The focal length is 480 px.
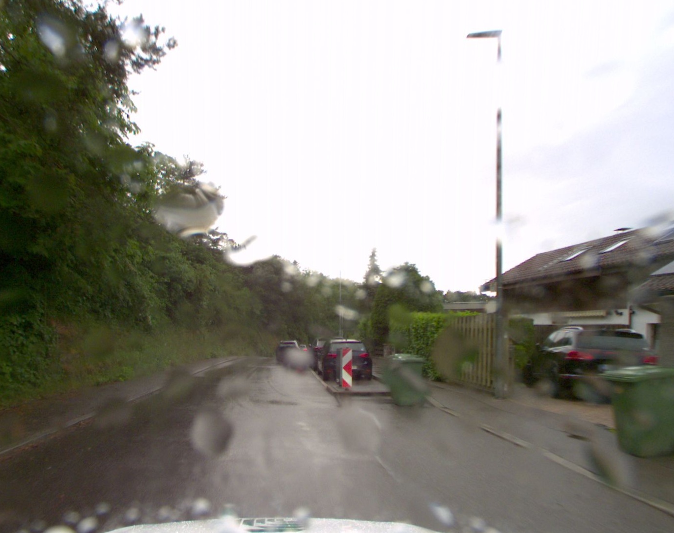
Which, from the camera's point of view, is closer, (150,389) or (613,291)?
(150,389)

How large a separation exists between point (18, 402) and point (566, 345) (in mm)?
12403

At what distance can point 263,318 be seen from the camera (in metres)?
70.1

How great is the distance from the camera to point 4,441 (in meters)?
5.86

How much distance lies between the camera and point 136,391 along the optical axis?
39.6 feet

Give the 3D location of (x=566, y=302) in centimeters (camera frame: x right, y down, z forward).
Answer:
(1012, 178, 2366)

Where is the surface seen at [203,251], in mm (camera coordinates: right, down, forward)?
(-12111, -1314, 41733)

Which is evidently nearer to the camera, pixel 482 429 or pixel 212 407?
pixel 482 429

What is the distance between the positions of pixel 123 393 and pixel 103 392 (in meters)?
0.56

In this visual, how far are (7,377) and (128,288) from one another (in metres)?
8.97

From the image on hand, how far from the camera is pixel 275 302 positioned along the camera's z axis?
7263 centimetres

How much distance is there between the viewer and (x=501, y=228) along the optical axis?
37.1 feet

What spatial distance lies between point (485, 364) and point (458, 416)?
3000 millimetres

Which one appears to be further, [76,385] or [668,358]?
[76,385]

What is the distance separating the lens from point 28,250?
337 inches

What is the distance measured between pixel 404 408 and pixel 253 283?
63.3 m

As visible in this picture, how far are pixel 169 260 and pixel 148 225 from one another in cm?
1595

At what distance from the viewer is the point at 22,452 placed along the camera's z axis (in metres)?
5.59

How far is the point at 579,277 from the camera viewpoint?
23.0 m

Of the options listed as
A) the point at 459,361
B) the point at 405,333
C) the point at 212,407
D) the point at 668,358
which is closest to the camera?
the point at 668,358

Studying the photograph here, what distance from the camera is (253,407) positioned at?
982 cm

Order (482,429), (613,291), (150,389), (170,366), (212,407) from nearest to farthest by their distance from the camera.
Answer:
(482,429)
(212,407)
(150,389)
(170,366)
(613,291)

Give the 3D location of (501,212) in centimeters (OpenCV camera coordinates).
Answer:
(342, -106, 1134)
